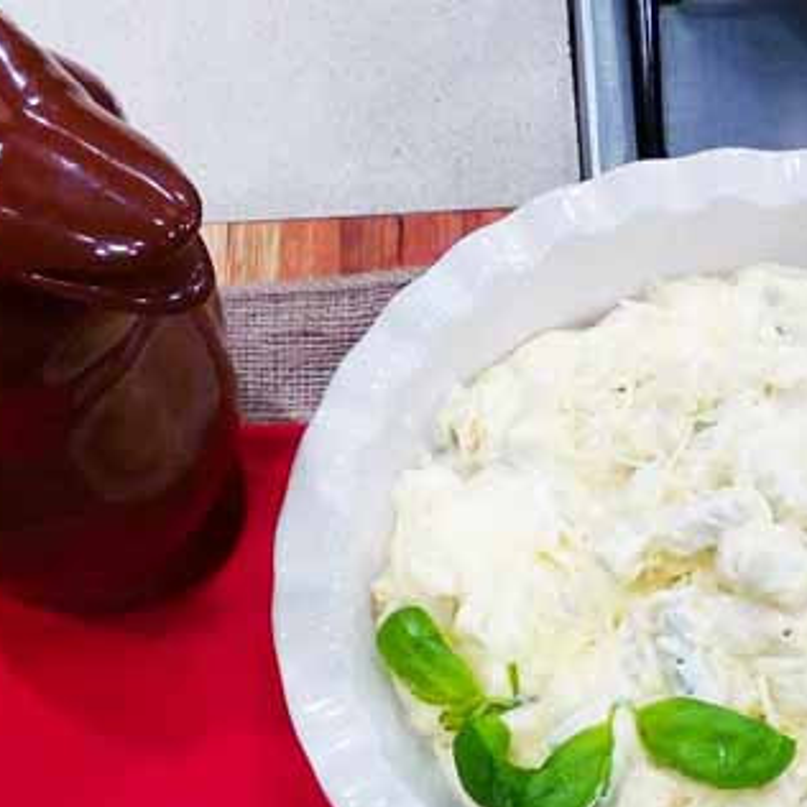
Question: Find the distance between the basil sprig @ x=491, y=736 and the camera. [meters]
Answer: 0.726 m

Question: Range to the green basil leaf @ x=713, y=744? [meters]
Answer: 0.709 m

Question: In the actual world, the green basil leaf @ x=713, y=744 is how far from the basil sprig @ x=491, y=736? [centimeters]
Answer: 7.1 cm

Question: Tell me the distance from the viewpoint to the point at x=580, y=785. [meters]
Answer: 0.709 m

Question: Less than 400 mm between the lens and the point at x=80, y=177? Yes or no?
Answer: no

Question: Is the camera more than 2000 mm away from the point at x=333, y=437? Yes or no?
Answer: no

